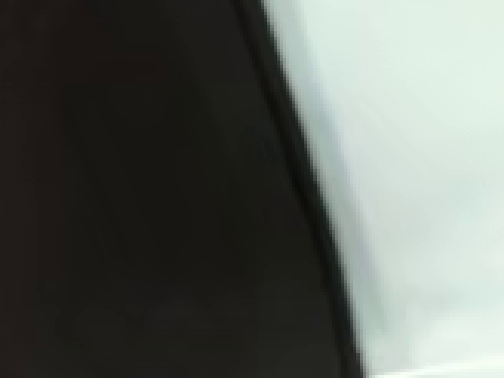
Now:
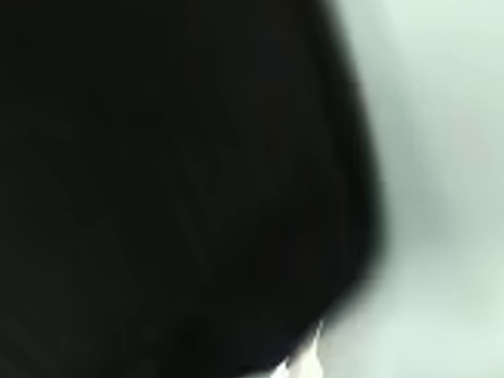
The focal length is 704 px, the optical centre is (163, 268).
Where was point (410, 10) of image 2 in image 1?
[338, 27]
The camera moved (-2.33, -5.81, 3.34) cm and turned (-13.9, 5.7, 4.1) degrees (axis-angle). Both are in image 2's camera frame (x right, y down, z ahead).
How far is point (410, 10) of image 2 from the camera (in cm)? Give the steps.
Same point in image 1: (338, 27)
Lens distortion: small
Corrected for the turn = (338, 27) rotated by (13.9, -5.7, -4.1) degrees = (256, -190)
Parallax in y = -190 − 10 = -200 px
Pixels from centre = -190 − 268 = -458 px
Depth = (focal length × move down − pixels from centre × move ahead) ÷ parallax = (704 × (-5.81) − (-458) × 3.34) ÷ (-200) = (-4090.24 − (-1529.72)) ÷ (-200) = -2560.52 ÷ (-200) = 12.8 cm
